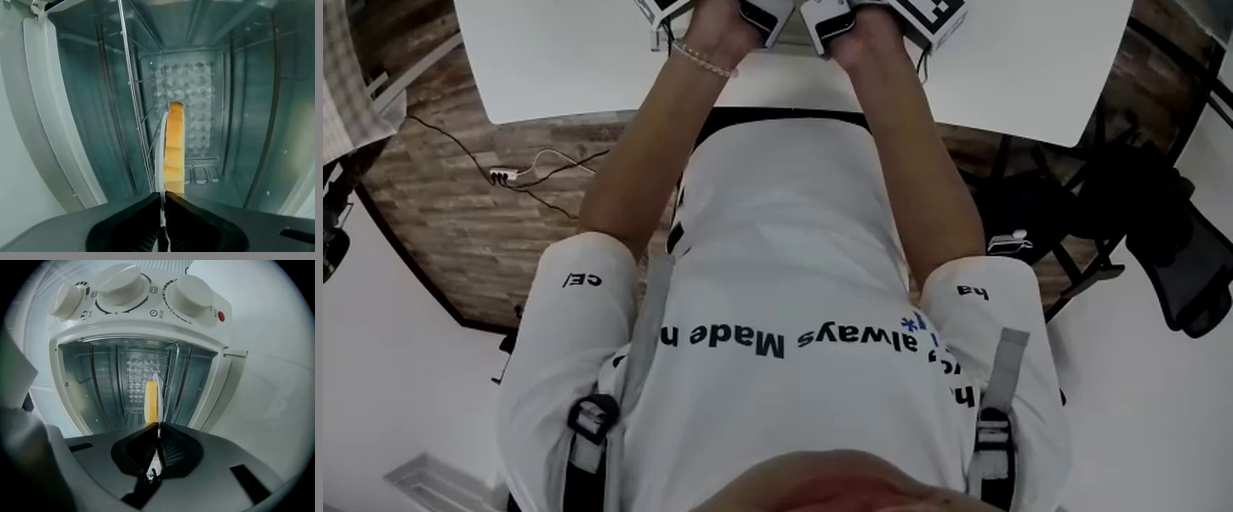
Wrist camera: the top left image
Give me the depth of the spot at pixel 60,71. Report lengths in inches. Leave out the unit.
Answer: 3.2
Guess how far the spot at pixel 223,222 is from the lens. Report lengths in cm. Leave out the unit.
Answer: 5.1
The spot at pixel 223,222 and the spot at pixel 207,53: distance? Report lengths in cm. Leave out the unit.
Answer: 29.3
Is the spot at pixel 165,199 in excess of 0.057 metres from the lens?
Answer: yep
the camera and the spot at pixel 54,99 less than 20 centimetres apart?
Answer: yep
